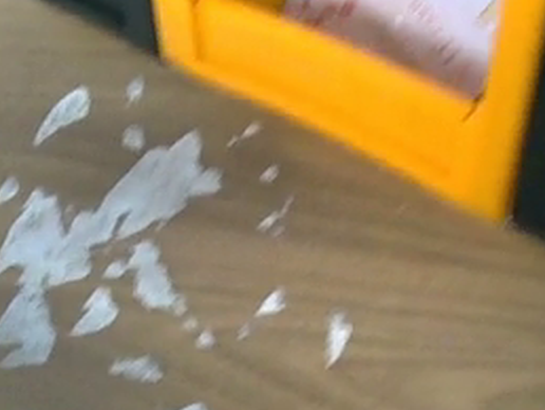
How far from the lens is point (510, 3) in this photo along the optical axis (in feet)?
0.545

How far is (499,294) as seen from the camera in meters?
0.222

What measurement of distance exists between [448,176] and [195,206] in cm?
10.1

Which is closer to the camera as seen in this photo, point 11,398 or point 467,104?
point 467,104

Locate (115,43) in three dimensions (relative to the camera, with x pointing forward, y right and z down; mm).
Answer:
(316, -58, -60)

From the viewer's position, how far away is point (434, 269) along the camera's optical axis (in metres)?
0.233

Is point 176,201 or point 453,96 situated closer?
point 453,96

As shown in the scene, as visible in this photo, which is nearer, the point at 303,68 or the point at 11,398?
the point at 303,68

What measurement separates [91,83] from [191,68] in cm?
7.5

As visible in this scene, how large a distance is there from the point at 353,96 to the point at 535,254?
6.6 cm

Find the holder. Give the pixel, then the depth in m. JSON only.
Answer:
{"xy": [385, 119], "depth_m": 0.213}

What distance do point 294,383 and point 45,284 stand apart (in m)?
0.104

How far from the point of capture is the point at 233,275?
10.32 inches

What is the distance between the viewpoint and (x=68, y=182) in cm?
30.6

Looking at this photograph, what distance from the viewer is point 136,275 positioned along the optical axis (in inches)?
11.01

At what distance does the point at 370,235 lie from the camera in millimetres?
245

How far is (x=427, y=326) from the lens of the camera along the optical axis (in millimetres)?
228

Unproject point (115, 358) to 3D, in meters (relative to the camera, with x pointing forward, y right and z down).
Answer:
(0.274, -0.050, 0.050)
